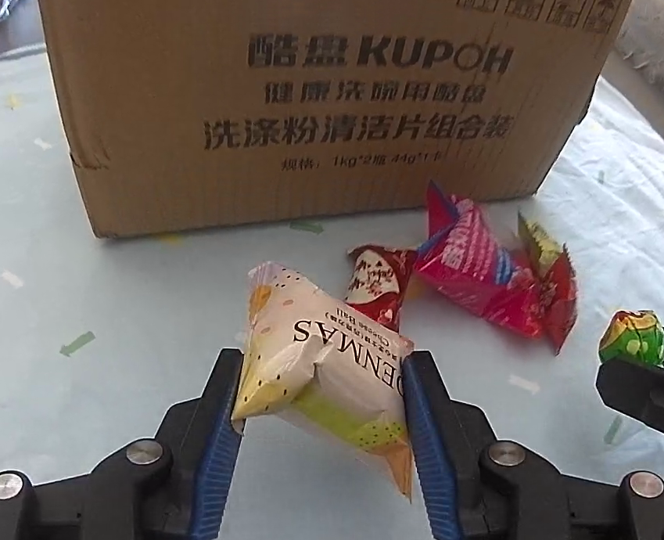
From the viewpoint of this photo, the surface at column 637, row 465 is 6 in away.
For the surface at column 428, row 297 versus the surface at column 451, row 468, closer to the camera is the surface at column 451, row 468.
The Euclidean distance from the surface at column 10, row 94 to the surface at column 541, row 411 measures 14 in.
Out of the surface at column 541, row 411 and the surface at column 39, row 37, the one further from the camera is the surface at column 39, row 37.
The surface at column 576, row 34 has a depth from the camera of 6 in.
